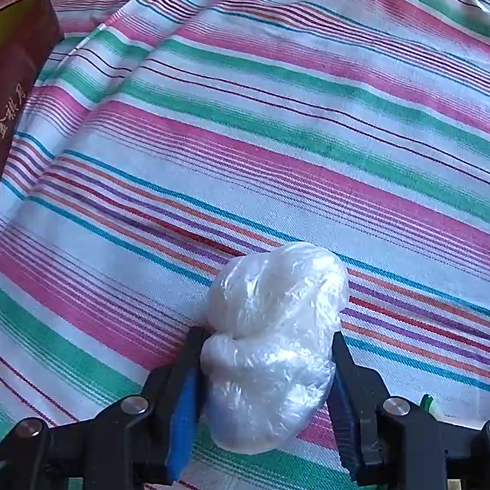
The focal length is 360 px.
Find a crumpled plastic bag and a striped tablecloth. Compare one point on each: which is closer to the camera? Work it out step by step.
Crumpled plastic bag: pixel (274, 349), depth ≈ 9.1 cm
Striped tablecloth: pixel (323, 115), depth ≈ 17.5 cm
Depths: 9.1 < 17.5
Closer to the camera: crumpled plastic bag
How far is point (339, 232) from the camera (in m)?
0.14
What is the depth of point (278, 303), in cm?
9.9
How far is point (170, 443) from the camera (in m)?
0.07
